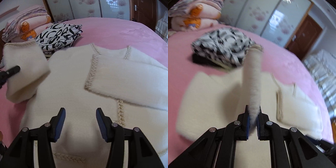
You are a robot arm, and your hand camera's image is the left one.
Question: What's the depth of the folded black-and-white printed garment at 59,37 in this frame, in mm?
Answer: roughly 323 mm

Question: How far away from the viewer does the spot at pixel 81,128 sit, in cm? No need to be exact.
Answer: roughly 15 cm

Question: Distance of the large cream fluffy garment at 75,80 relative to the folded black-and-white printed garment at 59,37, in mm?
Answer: roughly 253 mm

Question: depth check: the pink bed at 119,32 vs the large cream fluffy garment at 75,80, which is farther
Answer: the pink bed

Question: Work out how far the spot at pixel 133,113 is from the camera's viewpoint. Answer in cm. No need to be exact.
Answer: roughly 15 cm

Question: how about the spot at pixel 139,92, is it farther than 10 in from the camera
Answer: no

